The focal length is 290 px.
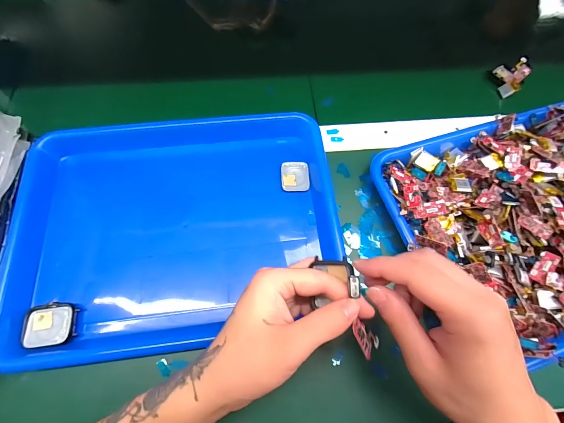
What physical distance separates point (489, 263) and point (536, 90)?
4.009ft

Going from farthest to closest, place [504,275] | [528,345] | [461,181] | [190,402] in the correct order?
[461,181], [504,275], [528,345], [190,402]

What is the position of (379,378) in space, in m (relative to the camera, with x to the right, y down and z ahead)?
(0.094, 0.160, 0.275)

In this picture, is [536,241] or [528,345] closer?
[528,345]

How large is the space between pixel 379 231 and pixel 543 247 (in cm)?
16.0

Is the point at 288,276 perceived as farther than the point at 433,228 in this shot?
No

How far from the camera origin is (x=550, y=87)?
3.460ft

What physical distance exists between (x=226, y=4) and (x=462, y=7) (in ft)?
5.006

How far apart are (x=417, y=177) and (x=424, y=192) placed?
25mm

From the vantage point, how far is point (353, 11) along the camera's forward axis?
129.6 cm

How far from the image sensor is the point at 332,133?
0.381m

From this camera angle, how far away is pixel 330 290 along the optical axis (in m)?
0.209

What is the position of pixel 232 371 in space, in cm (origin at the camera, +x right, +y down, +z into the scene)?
(-3.1, 10.0, 18.0)

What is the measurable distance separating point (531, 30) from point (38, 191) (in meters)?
1.442

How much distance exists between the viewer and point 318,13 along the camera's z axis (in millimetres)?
1270

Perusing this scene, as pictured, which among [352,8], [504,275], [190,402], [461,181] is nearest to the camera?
[190,402]

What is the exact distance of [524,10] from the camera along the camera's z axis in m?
0.936

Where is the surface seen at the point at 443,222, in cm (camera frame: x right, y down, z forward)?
(16.6, 1.1, 29.5)

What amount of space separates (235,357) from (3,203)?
0.305 metres

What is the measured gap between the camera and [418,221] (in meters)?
0.307

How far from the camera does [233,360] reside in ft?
0.598

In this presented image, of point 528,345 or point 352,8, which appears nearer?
point 528,345

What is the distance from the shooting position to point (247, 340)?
0.609 ft
